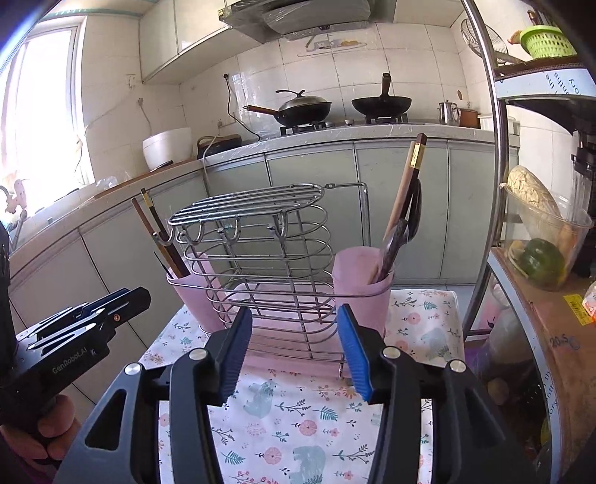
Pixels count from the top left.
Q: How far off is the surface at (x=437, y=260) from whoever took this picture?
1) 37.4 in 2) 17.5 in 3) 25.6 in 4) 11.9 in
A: 1) 37.4 in
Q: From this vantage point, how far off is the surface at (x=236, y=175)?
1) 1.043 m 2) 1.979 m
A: 1) 1.043 m
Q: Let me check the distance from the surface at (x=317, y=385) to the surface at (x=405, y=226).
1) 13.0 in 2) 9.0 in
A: 2) 9.0 in
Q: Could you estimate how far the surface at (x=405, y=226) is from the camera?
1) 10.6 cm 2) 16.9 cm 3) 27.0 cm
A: 2) 16.9 cm
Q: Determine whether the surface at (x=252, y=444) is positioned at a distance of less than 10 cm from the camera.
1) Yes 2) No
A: 2) No
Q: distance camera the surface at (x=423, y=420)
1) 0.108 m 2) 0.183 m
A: 2) 0.183 m
